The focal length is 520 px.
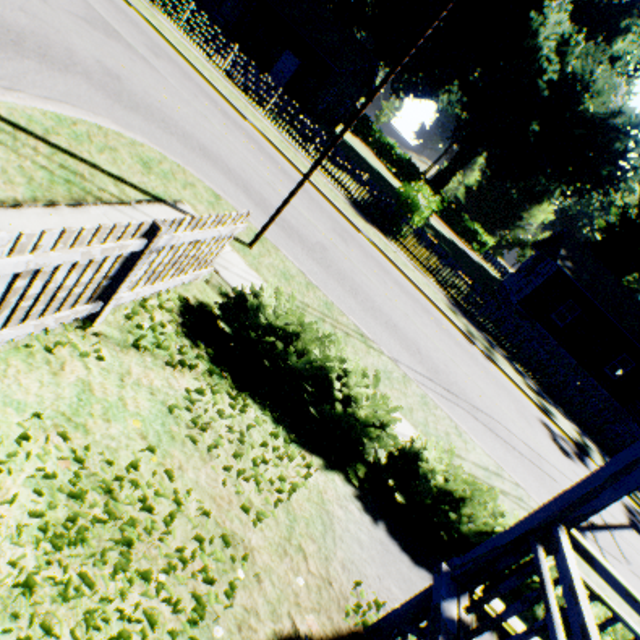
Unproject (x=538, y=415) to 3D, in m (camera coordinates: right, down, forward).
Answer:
(7.70, 3.43, 18.21)

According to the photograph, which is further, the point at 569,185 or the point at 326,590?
the point at 569,185

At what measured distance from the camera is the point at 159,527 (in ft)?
12.6

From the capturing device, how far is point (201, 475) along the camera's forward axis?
464 cm

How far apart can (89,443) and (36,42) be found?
9.04 metres

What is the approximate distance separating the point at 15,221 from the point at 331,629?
5012 millimetres

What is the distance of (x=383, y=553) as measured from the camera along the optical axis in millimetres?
5709

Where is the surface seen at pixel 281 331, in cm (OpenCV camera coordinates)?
(-49, 17, 651)

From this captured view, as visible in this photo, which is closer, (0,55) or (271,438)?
(271,438)

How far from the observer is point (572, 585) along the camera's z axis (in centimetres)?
321

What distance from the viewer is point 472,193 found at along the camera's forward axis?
2769 inches

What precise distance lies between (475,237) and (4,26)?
58106mm

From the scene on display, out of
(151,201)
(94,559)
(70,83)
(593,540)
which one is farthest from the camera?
(593,540)

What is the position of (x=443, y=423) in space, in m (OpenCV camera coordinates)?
(2.41, 2.06, 10.06)

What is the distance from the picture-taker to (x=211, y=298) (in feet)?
24.0

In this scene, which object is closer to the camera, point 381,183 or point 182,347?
point 182,347

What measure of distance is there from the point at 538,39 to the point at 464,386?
82.8 ft

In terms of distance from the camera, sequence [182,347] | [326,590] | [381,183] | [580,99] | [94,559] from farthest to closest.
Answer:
[381,183], [580,99], [182,347], [326,590], [94,559]

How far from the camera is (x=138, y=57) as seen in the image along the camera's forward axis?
48.0ft

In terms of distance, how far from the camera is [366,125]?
62.6m

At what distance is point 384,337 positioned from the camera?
11904mm

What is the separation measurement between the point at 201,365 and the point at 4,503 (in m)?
2.89

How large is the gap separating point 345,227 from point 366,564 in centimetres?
1398
